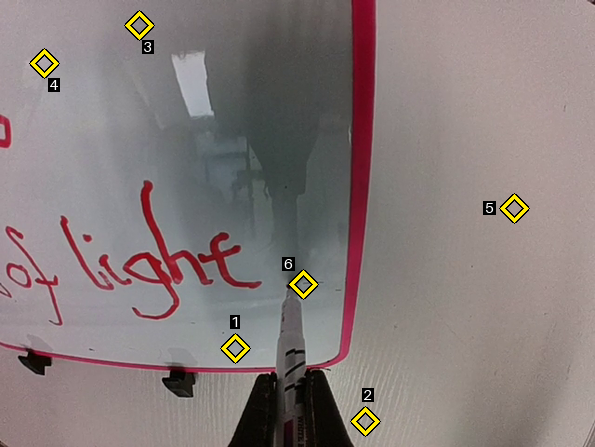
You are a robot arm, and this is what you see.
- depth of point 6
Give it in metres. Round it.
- about 0.14 metres
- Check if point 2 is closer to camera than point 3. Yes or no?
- no
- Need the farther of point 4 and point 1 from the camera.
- point 1
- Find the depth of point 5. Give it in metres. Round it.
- about 0.22 metres
